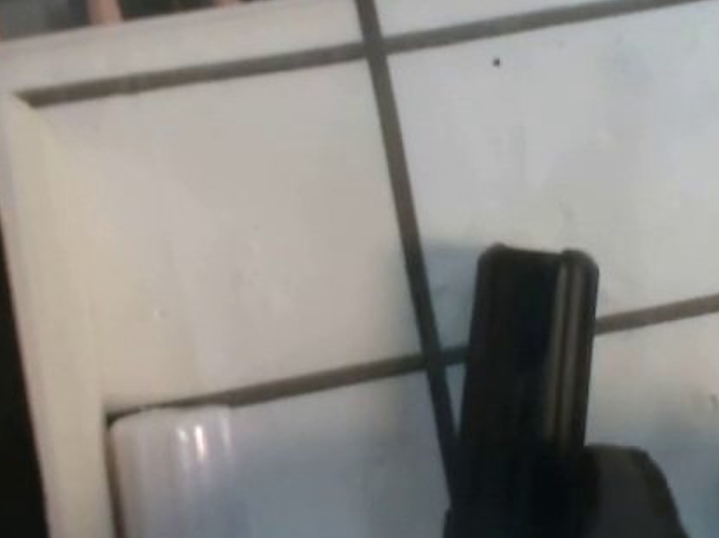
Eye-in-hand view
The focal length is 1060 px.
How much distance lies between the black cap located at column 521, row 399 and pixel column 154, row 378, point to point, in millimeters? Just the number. 45
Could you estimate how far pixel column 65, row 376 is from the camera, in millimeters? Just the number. 104
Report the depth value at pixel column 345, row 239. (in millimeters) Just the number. 132
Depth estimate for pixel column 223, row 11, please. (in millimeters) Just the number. 131
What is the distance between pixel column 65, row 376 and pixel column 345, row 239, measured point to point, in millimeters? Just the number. 41
